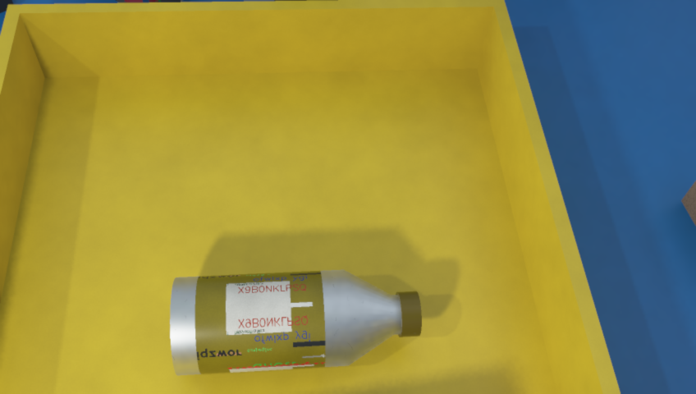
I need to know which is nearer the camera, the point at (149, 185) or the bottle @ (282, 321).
the bottle @ (282, 321)
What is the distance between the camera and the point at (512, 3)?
29.3 inches
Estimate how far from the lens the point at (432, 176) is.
24.2 inches
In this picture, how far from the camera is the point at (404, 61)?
26.4 inches
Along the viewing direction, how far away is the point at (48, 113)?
24.8 inches
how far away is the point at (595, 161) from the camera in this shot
25.0 inches
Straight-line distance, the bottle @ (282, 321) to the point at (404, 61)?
11.7 inches
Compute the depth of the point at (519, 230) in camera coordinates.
22.9 inches
